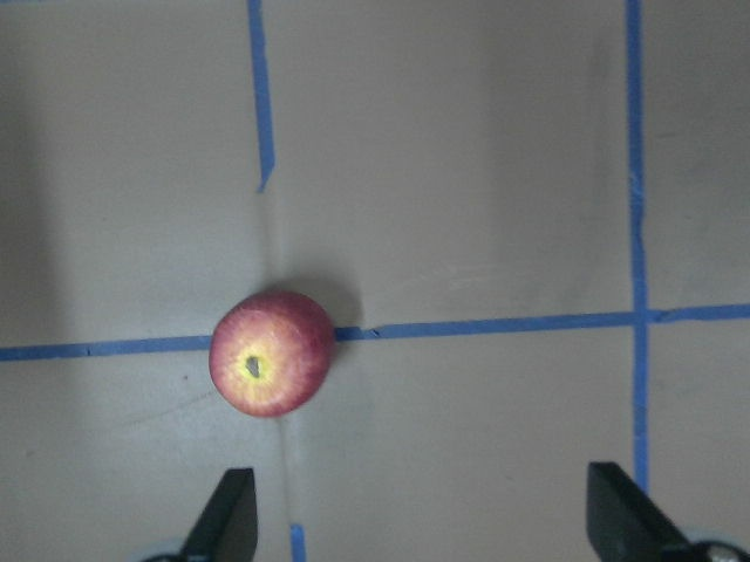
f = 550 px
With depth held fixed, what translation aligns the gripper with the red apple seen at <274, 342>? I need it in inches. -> 2.8 inches to the left and 0.2 inches up
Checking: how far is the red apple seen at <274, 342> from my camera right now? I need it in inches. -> 12.4 inches
